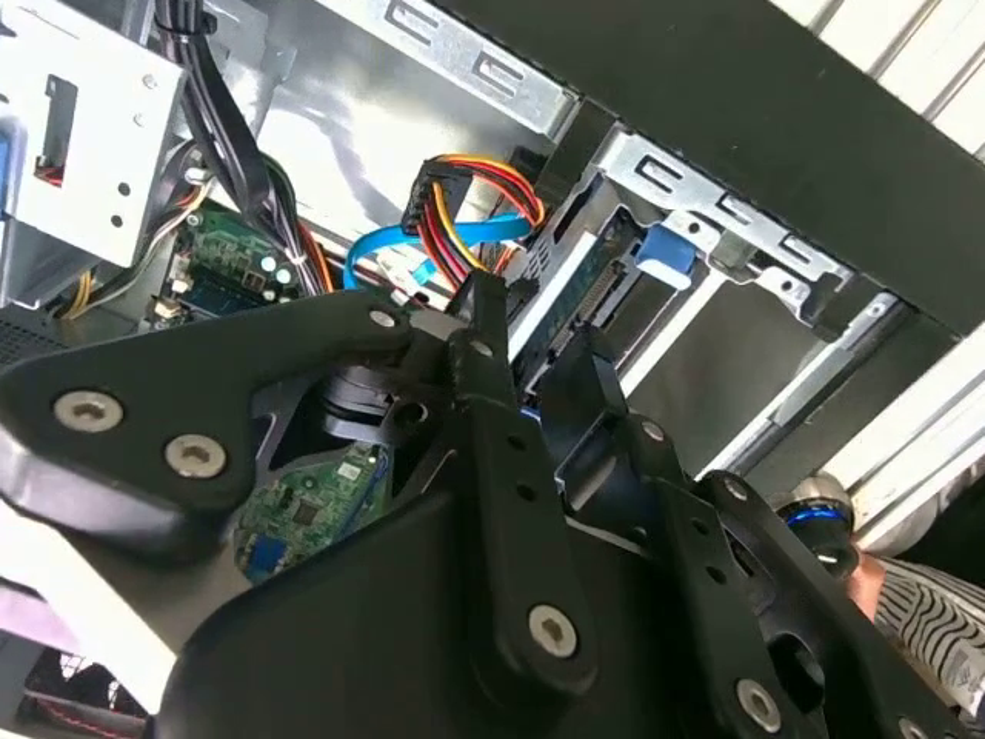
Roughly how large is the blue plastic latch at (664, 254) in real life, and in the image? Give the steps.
True size ≈ 1.7 cm
Edge pixels: (642, 244), (692, 268)
Size in the image = √((692 - 642)² + (268 - 244)²) = 55 px
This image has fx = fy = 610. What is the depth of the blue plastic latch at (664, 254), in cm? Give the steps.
Depth = focal length · true size / size in the image = 610 · 1.7 / 55 = 18.9 cm
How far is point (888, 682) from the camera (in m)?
0.082
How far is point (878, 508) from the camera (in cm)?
45.5
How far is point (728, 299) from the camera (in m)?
0.275
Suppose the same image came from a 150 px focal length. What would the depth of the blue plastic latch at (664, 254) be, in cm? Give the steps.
Depth = focal length · true size / size in the image = 150 · 1.7 / 55 = 4.6 cm
